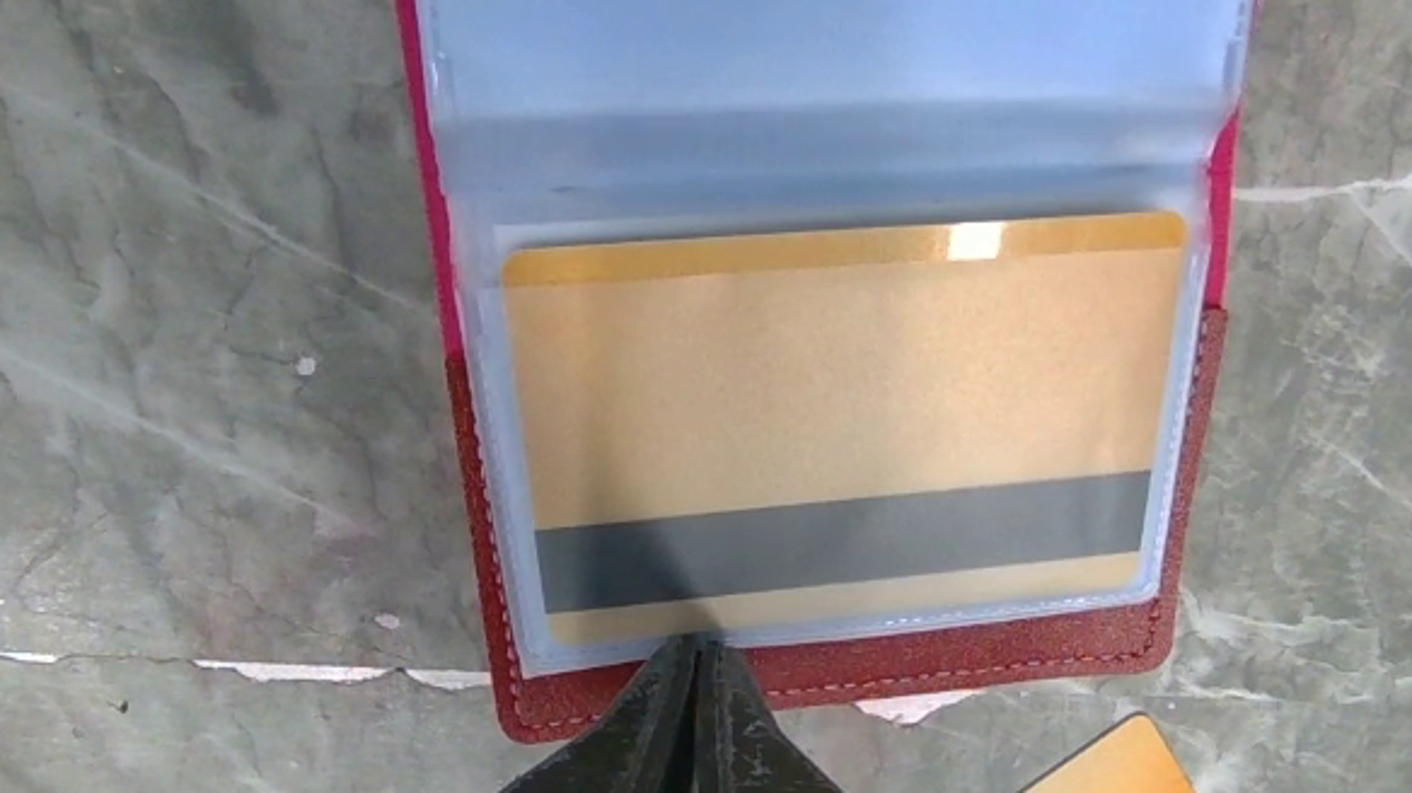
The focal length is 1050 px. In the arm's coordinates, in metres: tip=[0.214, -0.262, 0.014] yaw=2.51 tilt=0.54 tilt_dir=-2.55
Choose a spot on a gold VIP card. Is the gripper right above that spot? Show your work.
Gold VIP card: pixel (840, 409)
Spot straight below the gripper: (692, 645)
Error right in the image ≈ 0.017 m
Error up in the image ≈ 0.037 m
Image right, in the arm's axes = (cos(yaw), sin(yaw)) = (cos(2.51), sin(2.51)) = (-0.807, 0.590)
Image up, in the arm's axes = (-sin(yaw), cos(yaw)) = (-0.590, -0.807)
Move = error right × image right + error up × image up = 0.017 × (-0.807, 0.590) + 0.037 × (-0.590, -0.807) = (-0.036, -0.020) m
Goal = tip + move = (0.214, -0.262) + (-0.036, -0.020) = (0.178, -0.282) m
Distance to move = √((-0.036)² + (-0.020)²) = 0.041 m
Lined up (within 0.02 m)? 0.041 ≥ 0.02, so no
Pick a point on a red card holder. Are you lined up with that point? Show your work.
Red card holder: pixel (1103, 639)
Spot straight below the gripper: (692, 645)
Error right in the image ≈ 0.063 m
Error up in the image ≈ -0.002 m
Image right, in the arm's axes = (cos(yaw), sin(yaw)) = (cos(2.51), sin(2.51)) = (-0.807, 0.590)
Image up, in the arm's axes = (-sin(yaw), cos(yaw)) = (-0.590, -0.807)
Move = error right × image right + error up × image up = 0.063 × (-0.807, 0.590) + (-0.002) × (-0.590, -0.807) = (-0.050, 0.039) m
Goal = tip + move = (0.214, -0.262) + (-0.050, 0.039) = (0.164, -0.223) m
Distance to move = √((-0.050)² + 0.039²) = 0.063 m
Lined up (within 0.02 m)? 0.063 ≥ 0.02, so no
